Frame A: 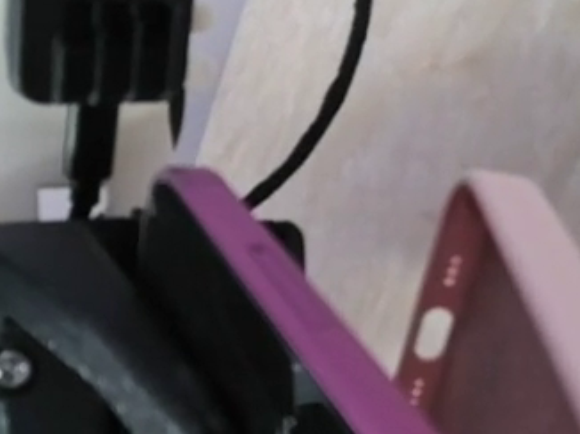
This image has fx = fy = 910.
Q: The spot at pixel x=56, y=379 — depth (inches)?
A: Roughly 6.1 in.
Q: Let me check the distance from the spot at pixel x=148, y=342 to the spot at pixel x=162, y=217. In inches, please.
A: Roughly 0.7 in.
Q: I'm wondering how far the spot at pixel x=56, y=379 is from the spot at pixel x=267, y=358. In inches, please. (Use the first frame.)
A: Roughly 2.8 in.
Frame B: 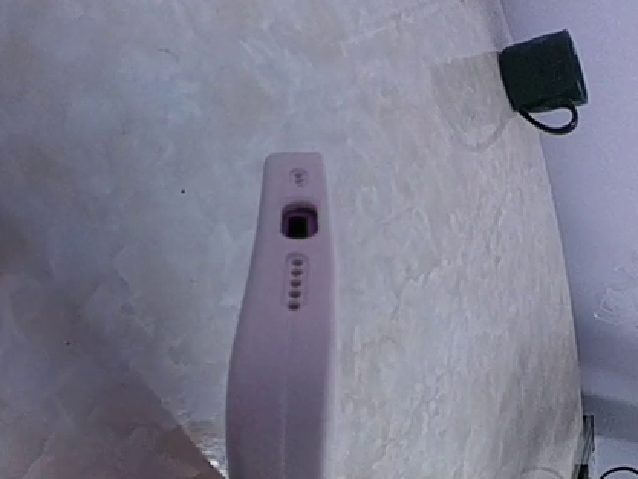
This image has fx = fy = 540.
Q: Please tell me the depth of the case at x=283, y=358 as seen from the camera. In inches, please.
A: Roughly 2.4 in.
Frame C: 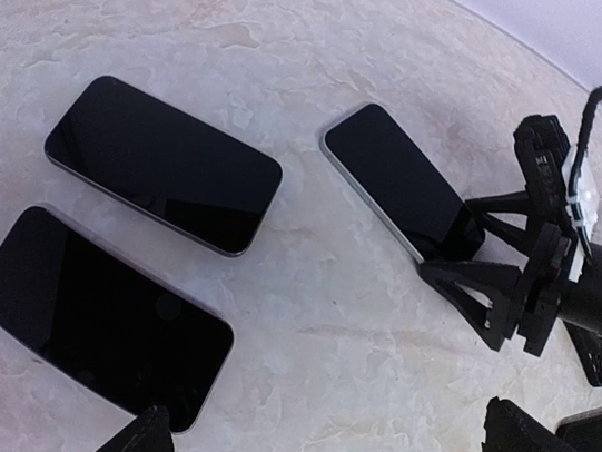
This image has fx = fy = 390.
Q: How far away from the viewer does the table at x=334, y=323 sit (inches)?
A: Roughly 9.6 in.
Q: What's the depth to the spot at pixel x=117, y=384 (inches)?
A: Roughly 7.2 in.
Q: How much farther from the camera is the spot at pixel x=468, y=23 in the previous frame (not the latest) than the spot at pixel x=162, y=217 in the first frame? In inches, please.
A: 14.5 in.
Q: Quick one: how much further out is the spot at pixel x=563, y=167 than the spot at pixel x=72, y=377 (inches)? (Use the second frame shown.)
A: Roughly 24.3 in.
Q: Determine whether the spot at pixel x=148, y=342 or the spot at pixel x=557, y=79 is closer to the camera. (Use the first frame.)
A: The spot at pixel x=148, y=342.
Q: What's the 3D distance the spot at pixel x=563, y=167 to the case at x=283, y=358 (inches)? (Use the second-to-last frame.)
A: Roughly 31.5 in.
